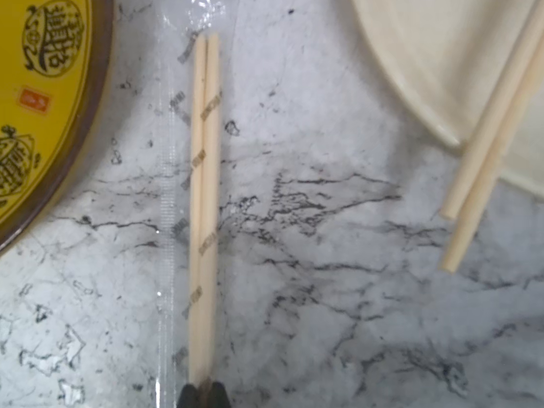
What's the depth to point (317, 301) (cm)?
about 10.8 centimetres
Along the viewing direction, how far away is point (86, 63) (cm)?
about 8.7 centimetres
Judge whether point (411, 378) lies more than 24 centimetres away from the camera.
no
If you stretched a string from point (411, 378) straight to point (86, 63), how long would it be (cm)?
about 13.3 centimetres
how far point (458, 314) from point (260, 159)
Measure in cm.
about 7.6 centimetres
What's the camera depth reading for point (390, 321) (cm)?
about 11.2 centimetres
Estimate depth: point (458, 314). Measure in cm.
about 11.6 centimetres
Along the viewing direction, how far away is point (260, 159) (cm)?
about 10.8 centimetres
